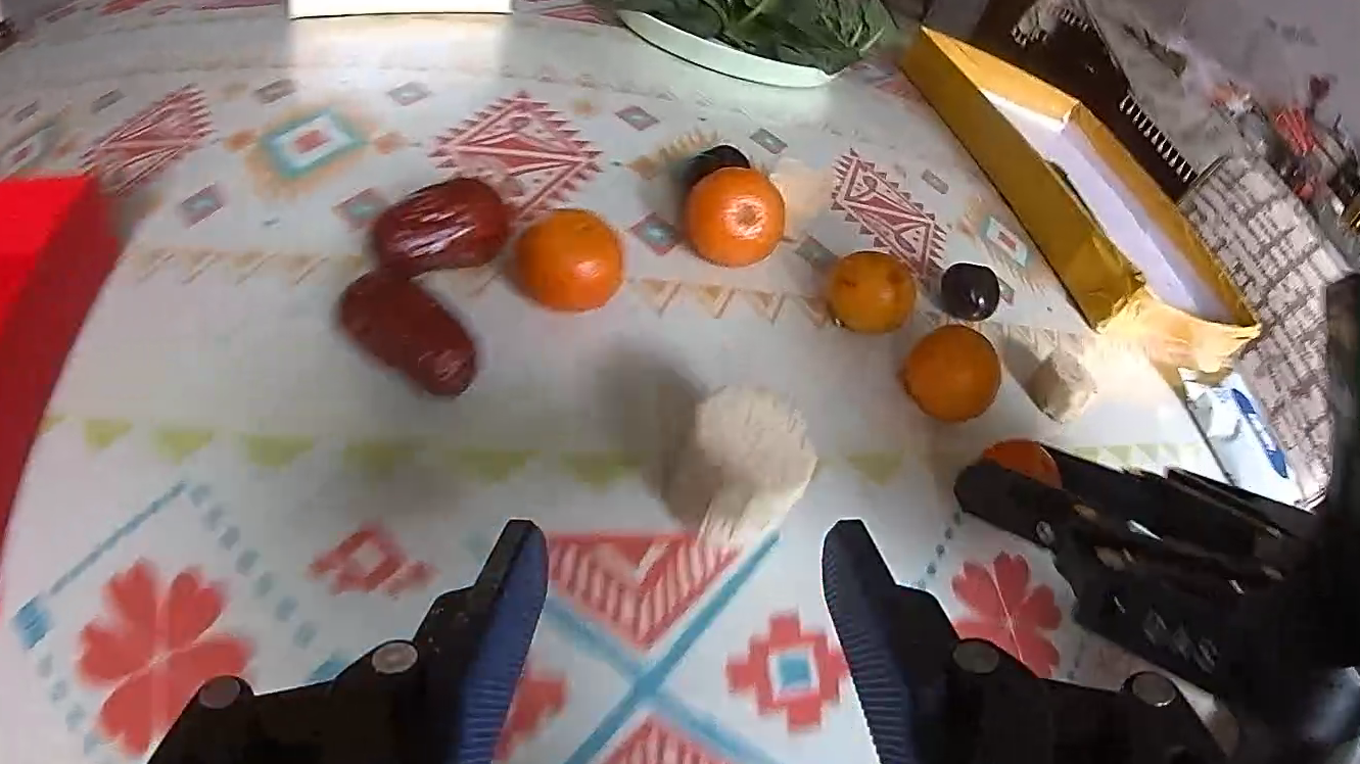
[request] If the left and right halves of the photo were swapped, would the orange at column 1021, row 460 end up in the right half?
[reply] no
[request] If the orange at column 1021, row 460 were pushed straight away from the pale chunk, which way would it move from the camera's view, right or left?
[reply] right
